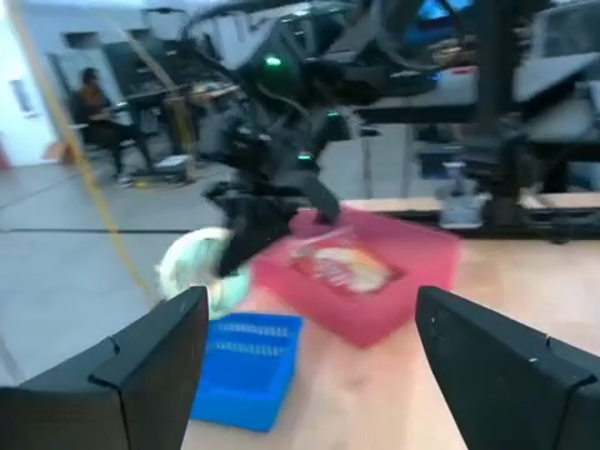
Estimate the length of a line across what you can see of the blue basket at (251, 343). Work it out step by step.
Actual size ≈ 11.3 cm
Opposite edges: (235, 425), (259, 314)
Apparent size = √((259 − 235)² + (425 − 314)²) = 114 px
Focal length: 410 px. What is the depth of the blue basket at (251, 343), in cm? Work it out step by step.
Distance = focal length × actual size ÷ apparent size = 410 × 11.3 ÷ 114 = 40.6 cm
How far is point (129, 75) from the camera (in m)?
4.214
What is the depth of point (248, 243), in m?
0.372
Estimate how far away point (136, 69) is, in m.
4.210
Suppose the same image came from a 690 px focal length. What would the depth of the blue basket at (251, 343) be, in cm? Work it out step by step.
Distance = focal length × actual size ÷ apparent size = 690 × 11.3 ÷ 114 = 68.4 cm
